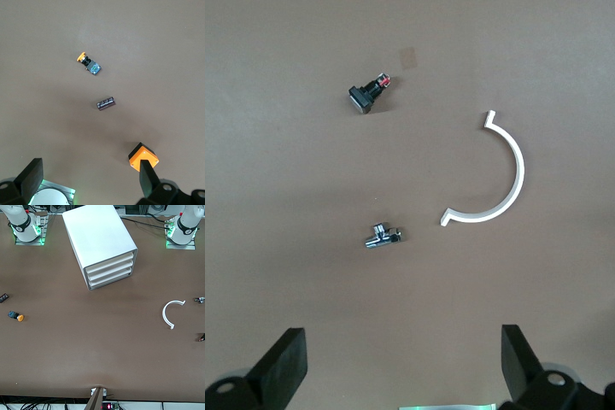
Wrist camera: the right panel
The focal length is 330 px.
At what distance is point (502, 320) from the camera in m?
0.584

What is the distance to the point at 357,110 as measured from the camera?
52.2 cm

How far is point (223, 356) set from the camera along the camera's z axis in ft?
2.150

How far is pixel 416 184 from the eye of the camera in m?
0.541

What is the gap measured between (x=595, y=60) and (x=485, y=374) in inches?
22.37

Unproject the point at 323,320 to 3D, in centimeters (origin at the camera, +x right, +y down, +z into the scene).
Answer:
(-16.0, 21.5, 61.8)

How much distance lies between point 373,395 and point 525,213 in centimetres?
46.0

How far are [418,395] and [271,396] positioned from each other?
1.981 ft

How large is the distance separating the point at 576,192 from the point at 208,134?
0.605m

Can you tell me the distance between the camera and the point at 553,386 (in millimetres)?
98

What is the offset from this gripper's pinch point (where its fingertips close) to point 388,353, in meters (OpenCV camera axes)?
(-0.039, 0.218, 0.458)

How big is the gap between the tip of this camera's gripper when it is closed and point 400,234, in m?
0.386

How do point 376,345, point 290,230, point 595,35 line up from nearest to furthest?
point 595,35 → point 290,230 → point 376,345

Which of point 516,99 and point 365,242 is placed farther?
point 365,242

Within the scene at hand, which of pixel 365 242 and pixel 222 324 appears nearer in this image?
pixel 365 242

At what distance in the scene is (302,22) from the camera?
0.499m

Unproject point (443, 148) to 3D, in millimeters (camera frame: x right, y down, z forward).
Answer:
(54, -90, 523)

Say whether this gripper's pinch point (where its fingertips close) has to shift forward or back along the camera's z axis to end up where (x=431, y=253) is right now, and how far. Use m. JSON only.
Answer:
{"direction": "forward", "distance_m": 0.403}

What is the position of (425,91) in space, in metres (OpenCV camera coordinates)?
(0.023, -0.174, 0.506)

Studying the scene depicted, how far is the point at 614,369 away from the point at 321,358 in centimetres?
55.3

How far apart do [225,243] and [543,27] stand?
24.72 inches

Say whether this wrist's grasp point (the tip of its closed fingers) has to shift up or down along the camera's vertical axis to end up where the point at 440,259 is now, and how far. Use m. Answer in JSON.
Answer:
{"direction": "down", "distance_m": 0.029}

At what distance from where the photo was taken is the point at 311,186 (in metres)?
0.559

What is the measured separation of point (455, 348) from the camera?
1.991 ft

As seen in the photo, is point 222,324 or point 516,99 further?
point 222,324

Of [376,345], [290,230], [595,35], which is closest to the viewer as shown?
[595,35]

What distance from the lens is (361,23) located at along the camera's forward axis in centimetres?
49.2
